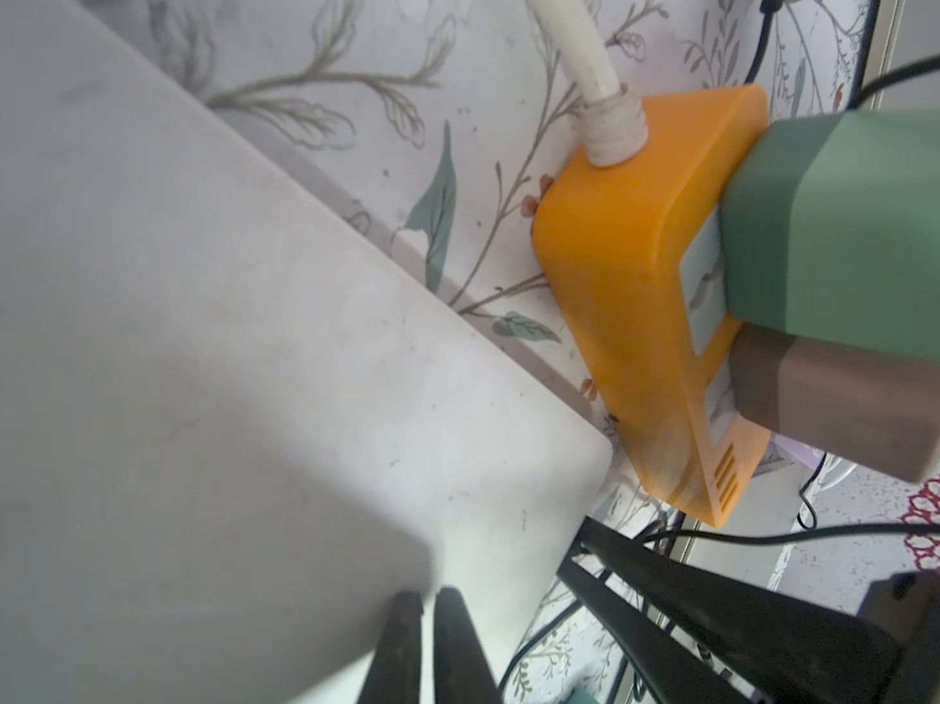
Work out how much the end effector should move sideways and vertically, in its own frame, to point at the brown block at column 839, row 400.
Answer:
In the gripper frame, pointing the fingers straight at the brown block at column 839, row 400 calls for a shift of 10.3 cm to the right and 3.2 cm up.
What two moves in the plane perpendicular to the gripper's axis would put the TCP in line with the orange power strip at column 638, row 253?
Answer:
It's 4.0 cm to the right and 6.8 cm up in the gripper's frame.
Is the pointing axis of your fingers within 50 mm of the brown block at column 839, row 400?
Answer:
no
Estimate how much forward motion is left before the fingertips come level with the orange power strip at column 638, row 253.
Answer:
Approximately 2.4 cm.
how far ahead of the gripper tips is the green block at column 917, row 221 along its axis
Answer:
The green block at column 917, row 221 is 1.1 cm ahead.
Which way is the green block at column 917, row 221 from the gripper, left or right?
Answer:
That's right.
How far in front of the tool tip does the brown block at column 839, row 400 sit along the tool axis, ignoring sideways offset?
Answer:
The brown block at column 839, row 400: 3.2 cm.
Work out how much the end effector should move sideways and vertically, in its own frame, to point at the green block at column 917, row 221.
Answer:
In the gripper frame, pointing the fingers straight at the green block at column 917, row 221 calls for a shift of 7.9 cm to the right and 7.6 cm up.
